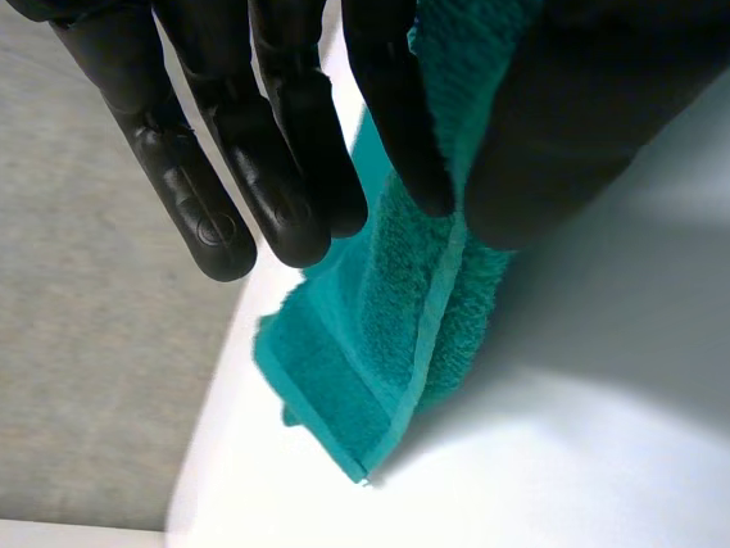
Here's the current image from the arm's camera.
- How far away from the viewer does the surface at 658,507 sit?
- Approximately 147mm
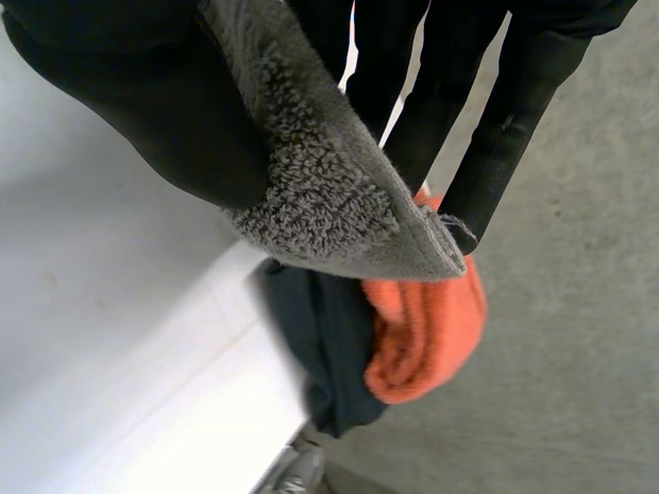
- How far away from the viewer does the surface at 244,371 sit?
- Approximately 385mm
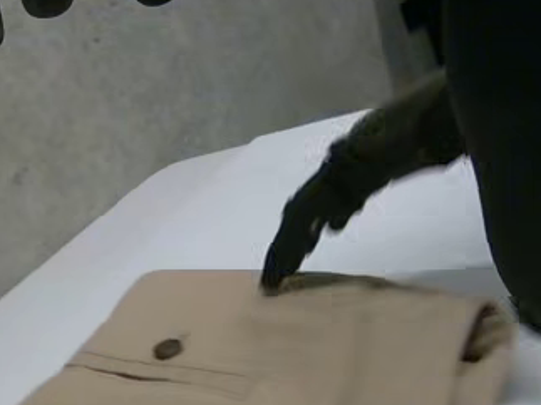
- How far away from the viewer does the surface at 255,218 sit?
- Approximately 628mm
